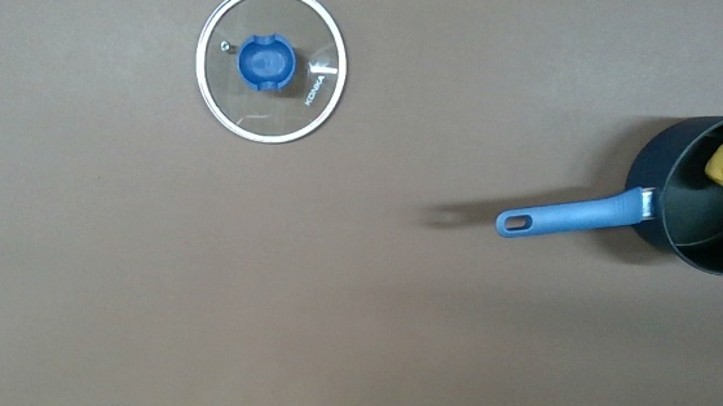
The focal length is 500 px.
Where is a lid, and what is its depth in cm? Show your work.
Pixel: (272, 65)
Opposite edges: (197, 64), (345, 64)
Apparent size = 345 - 197 = 148 px
True size: about 17.1 cm
Depth = focal length * true size / apparent size = 500 * 17.1 / 148 = 57.8 cm
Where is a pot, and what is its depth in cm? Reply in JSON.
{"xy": [687, 198], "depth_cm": 58.6}
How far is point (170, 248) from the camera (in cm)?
63.9
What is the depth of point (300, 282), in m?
0.642
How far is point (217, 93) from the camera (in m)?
0.585
